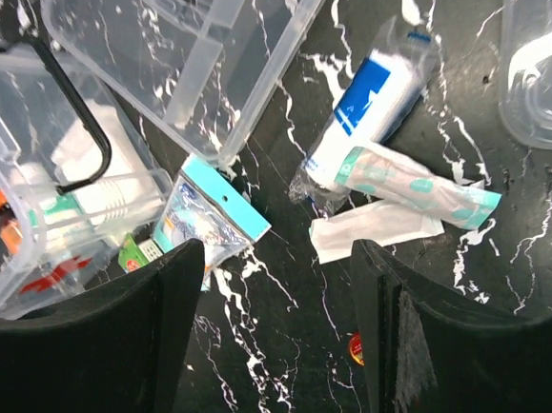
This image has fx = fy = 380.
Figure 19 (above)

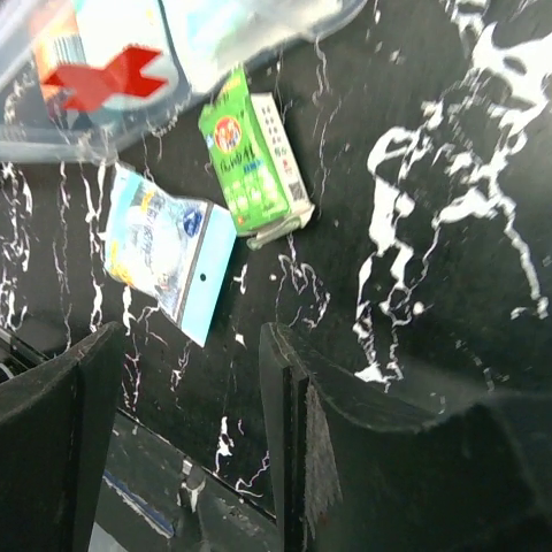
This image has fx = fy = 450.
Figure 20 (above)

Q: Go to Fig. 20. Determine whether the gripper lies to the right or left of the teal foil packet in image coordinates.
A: right
